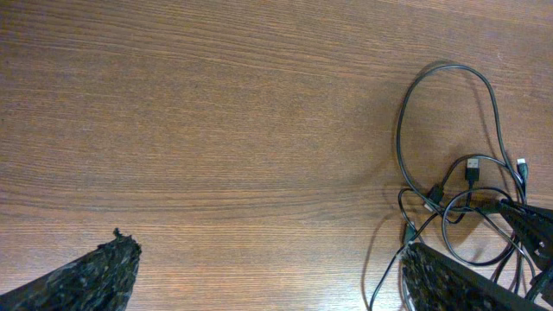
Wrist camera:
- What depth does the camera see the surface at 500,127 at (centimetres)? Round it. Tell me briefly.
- Relative to the camera, the surface at 500,127 sits at a depth of 38cm.
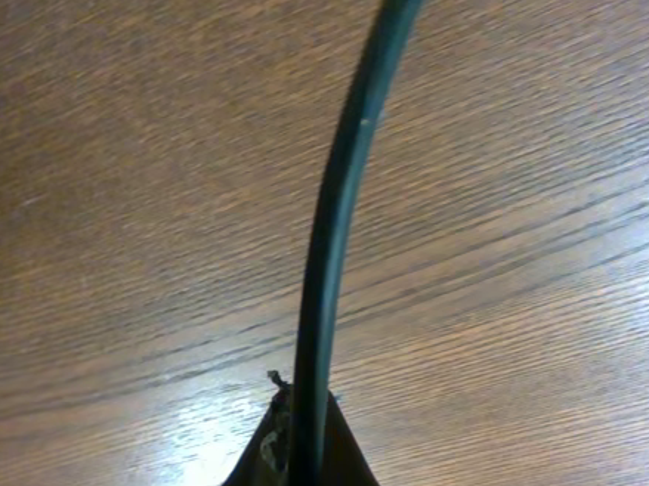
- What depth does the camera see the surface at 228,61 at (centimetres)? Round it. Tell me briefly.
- Relative to the camera, the surface at 228,61 sits at a depth of 15cm.
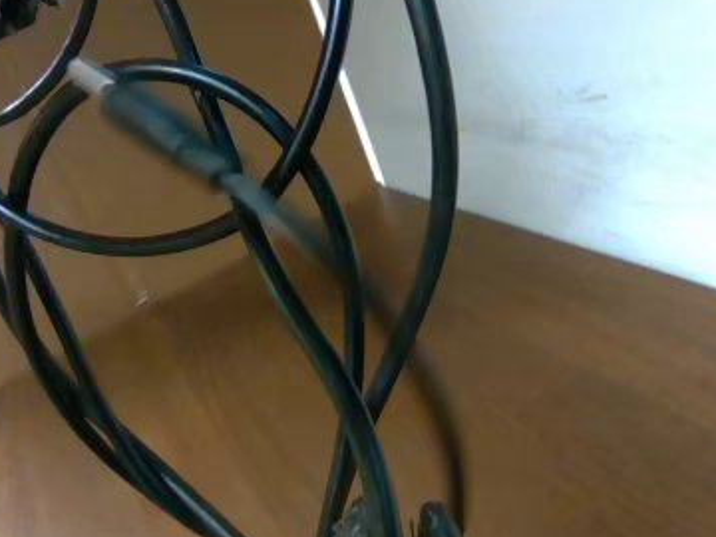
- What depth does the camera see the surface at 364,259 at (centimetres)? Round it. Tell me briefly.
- Relative to the camera, the surface at 364,259 sits at a depth of 87cm.
